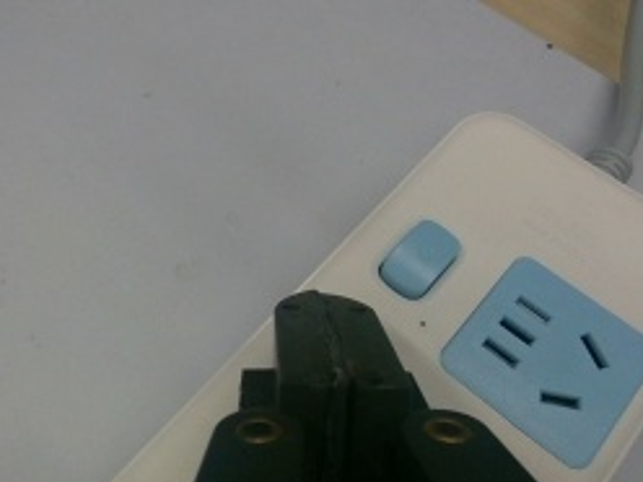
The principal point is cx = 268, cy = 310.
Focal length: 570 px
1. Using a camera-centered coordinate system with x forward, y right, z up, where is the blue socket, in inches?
(4.4, 2.2, -0.3)
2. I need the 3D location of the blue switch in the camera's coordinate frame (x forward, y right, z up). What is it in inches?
(4.7, 1.3, 0.5)
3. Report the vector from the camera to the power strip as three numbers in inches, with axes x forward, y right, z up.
(4.5, 2.1, -0.1)
